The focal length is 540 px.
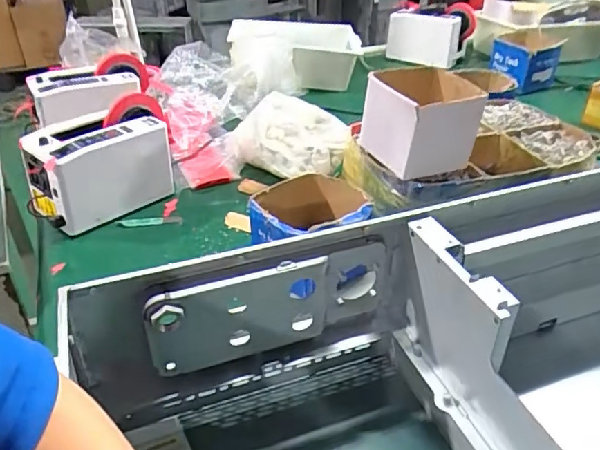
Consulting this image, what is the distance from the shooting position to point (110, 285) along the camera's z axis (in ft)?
1.608

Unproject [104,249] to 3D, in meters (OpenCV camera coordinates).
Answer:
(-0.330, 0.041, 0.899)

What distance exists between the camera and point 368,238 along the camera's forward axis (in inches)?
22.32

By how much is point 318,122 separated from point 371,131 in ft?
0.422

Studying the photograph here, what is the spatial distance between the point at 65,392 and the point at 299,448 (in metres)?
0.350

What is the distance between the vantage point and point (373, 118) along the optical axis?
880 millimetres

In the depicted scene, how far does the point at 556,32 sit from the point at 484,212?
4.208ft

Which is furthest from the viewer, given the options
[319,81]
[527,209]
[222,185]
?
[319,81]

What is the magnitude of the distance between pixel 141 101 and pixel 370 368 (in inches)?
24.02

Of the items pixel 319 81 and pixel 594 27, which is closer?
pixel 319 81

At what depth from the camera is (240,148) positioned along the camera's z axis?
104.1 cm

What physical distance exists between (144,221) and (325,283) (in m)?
0.469

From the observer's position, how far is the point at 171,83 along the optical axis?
4.294ft

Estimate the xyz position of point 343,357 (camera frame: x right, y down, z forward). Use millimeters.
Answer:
(55, 166, 679)

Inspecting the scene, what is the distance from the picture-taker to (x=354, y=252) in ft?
1.858

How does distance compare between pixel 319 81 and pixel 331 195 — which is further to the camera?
pixel 319 81

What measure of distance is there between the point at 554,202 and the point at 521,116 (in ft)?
1.308

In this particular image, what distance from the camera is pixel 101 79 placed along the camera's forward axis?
110.6 cm

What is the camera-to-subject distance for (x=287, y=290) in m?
0.547

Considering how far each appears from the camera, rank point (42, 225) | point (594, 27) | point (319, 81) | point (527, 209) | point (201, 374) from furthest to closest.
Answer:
point (594, 27), point (319, 81), point (42, 225), point (527, 209), point (201, 374)

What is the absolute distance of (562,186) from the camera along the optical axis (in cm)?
66.0

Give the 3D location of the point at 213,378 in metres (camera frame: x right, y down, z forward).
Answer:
(-0.092, 0.163, 0.573)

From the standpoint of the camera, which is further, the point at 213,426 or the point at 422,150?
the point at 422,150
